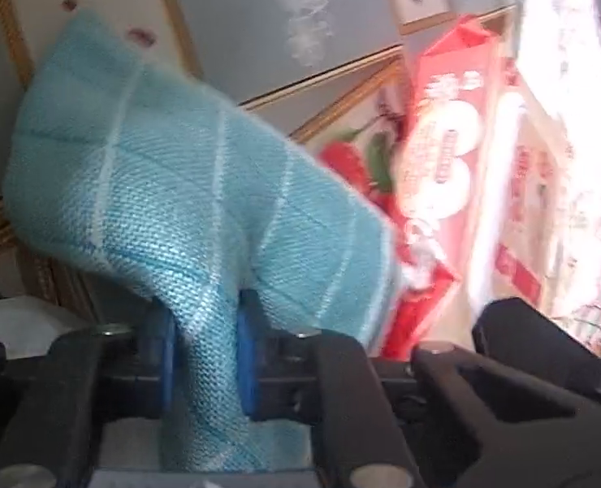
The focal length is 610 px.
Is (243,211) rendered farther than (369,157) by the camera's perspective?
No

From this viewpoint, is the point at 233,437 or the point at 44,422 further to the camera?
the point at 233,437

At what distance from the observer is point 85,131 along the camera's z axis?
0.149 metres

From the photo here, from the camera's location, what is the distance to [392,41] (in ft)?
0.992

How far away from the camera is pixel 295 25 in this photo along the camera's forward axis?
0.249 metres

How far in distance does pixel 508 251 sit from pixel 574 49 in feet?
0.640

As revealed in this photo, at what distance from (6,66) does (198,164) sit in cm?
6.6

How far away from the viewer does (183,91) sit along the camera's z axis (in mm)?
171

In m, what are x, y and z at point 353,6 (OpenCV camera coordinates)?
(0.028, -0.113, 0.281)

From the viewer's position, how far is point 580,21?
38.4 cm

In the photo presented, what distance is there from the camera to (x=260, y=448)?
14.2 cm

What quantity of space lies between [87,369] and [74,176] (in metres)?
0.070

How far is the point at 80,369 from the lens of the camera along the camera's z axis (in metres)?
0.087

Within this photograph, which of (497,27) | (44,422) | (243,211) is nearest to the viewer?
(44,422)

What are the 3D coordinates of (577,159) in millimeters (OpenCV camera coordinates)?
(169, -45, 341)

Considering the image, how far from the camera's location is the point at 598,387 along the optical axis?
0.441 feet

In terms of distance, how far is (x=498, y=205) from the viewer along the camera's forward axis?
266 millimetres

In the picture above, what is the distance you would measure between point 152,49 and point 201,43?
0.023 metres

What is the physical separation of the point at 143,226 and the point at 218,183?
1.16 inches

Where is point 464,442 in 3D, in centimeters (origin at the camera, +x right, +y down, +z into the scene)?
(2.2, 2.6, 7.6)

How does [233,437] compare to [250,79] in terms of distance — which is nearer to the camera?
[233,437]

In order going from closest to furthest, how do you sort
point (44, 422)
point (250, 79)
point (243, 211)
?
1. point (44, 422)
2. point (243, 211)
3. point (250, 79)

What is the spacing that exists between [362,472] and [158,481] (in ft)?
0.075
